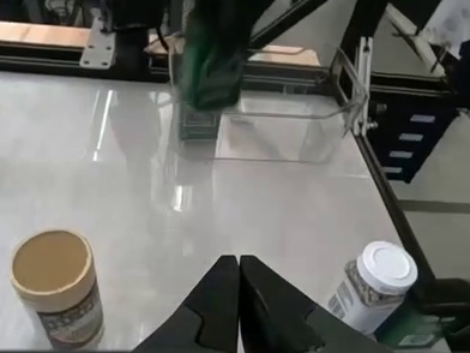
If the tan-lidded jar at x=52, y=265 started tipping sideways toward the white-lidded jar at x=377, y=282, which side of the tan-lidded jar at x=52, y=265, left or right as the camera sees it, would need a brace?
=> right
If this photo were flipped vertically, which side of the white-lidded jar at x=377, y=282 would the tan-lidded jar at x=52, y=265 appear on, right or left?
=> left
